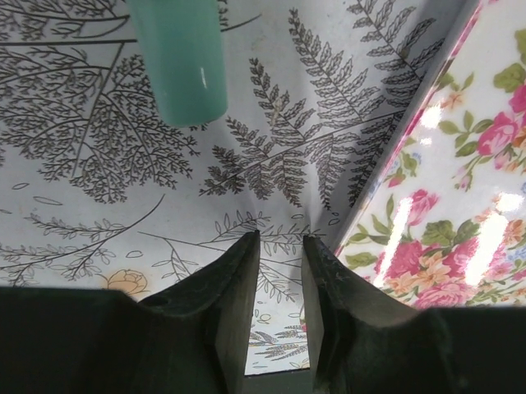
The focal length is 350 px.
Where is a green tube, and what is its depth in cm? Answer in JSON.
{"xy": [176, 24], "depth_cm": 7.7}
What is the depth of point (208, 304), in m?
0.075
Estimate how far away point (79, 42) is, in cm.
9.9
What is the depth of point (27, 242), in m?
0.139
